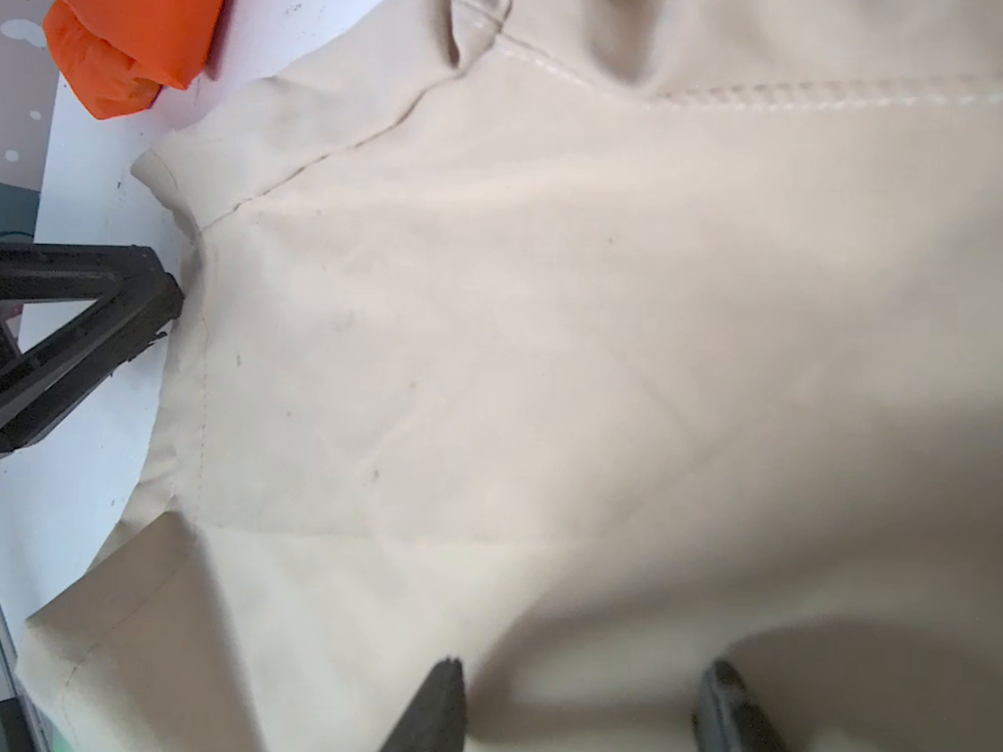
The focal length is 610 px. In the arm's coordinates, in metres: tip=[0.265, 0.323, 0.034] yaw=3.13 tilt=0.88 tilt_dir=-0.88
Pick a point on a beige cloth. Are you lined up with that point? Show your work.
Beige cloth: at (821, 277)
Spot straight below the gripper: (629, 662)
Gap right in the image ≈ 0.039 m
Gap up in the image ≈ 0.056 m
Image right, in the arm's axes = (cos(yaw), sin(yaw)) = (cos(3.13), sin(3.13)) = (-1.000, 0.012)
Image up, in the arm's axes = (-sin(yaw), cos(yaw)) = (-0.012, -1.000)
Move = gap right × image right + gap up × image up = 0.039 × (-1.000, 0.012) + 0.056 × (-0.012, -1.000) = (-0.040, -0.056) m
New position = tip + move = (0.265, 0.323) + (-0.040, -0.056) = (0.225, 0.267) m
Distance to move = √((-0.040)² + (-0.056)²) = 0.069 m
Lined up (within 0.02 m)? 0.069 ≥ 0.02, so no
